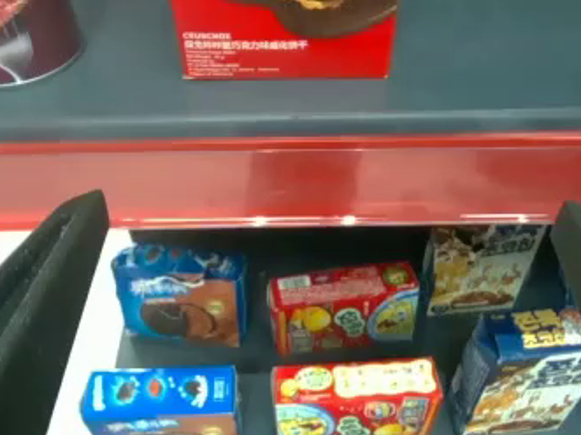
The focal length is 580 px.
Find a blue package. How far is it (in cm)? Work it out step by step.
Location: (157, 411)
Edges: (81, 415), (236, 411)
Apparent size = sqrt((236 - 81)^2 + (415 - 411)^2) = 155 px
Physical size: about 13.5 cm
Distance = focal length * physical size / apparent size = 580 * 13.5 / 155 = 50.5 cm
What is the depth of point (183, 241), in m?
0.632
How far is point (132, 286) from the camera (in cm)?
60.8
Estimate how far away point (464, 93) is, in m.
0.259
